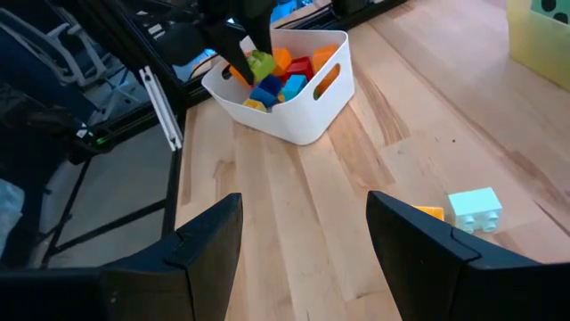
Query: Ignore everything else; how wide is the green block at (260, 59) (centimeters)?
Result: about 3.2 centimeters
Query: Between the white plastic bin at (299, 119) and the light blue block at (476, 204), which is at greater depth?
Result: the white plastic bin
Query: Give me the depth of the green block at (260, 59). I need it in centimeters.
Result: about 37.0 centimeters
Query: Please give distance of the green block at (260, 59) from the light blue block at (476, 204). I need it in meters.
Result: about 0.282 meters
